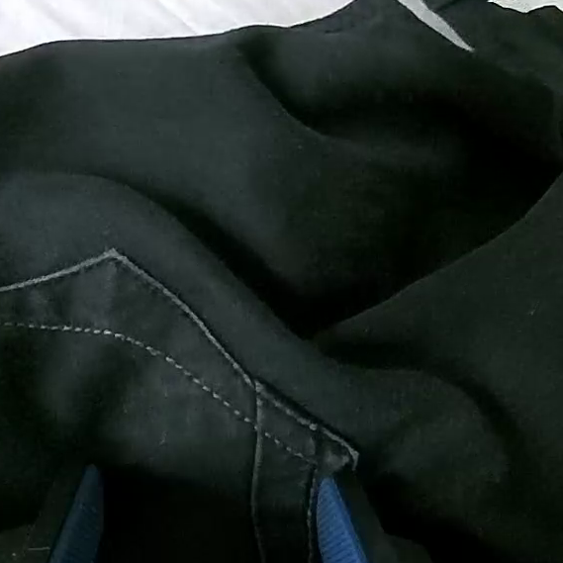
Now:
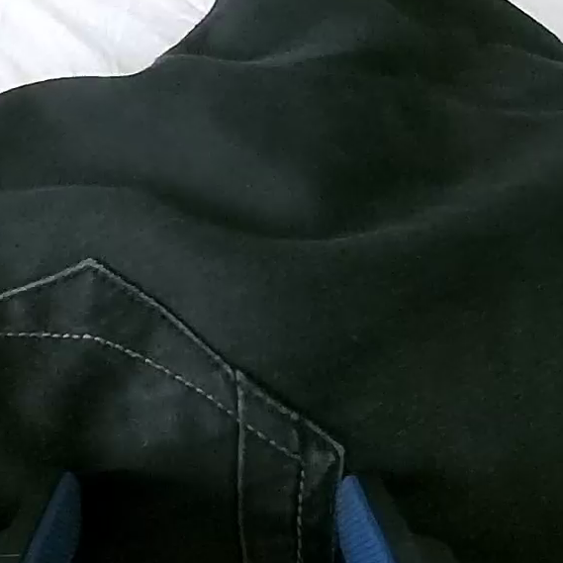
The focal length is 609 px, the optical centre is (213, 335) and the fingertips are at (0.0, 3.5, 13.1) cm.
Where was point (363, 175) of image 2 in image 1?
[375, 188]
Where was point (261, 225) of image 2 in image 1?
[275, 229]
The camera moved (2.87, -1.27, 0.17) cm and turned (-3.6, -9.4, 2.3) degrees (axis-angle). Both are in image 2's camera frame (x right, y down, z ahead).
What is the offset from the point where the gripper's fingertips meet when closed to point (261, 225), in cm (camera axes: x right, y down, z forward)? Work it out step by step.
Same point in image 1: (275, 229)
Lens distortion: small
With the camera's turn undone = (275, 229) rotated by (3.6, 9.4, -2.3) degrees = (375, 181)
Shift in x = 375 − 261 = 114 px
Pixels from centre = 375 − 213 = 162 px
Depth = (focal length × move right − pixels from centre × move ahead) ÷ shift = (609 × 2.87 − 162 × 0.17) ÷ 114 = (1747.83 − 27.54) ÷ 114 = 1720.29 ÷ 114 = 15.1 cm
Right of the camera = (x − centre x) × depth ÷ focal length = (261 − 213) × 15.1 ÷ 609 = 1.2 cm
Down from the camera = (y − centre y) × depth ÷ focal length = (225 − 335) × 15.1 ÷ 609 = -2.7 cm
Offset = (right, down, depth) − fingertips = (1.2, -2.7, 15.1) − (0.0, 3.5, 13.1) = (1.2, -6.2, 2.0) cm
Between the fingers? no
